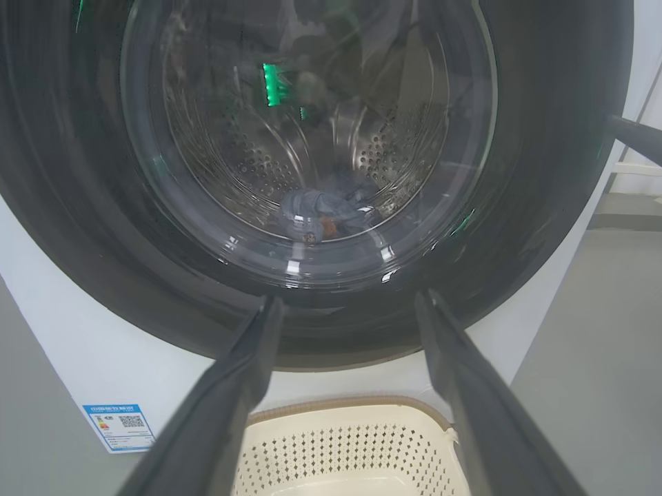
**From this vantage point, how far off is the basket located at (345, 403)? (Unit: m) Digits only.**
0.410

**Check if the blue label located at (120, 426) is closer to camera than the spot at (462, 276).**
no

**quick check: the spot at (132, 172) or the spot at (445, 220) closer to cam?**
spot at (132, 172)

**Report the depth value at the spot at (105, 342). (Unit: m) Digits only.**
0.355

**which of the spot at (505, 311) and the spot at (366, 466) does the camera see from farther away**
spot at (366, 466)

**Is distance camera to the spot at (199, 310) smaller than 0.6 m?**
yes

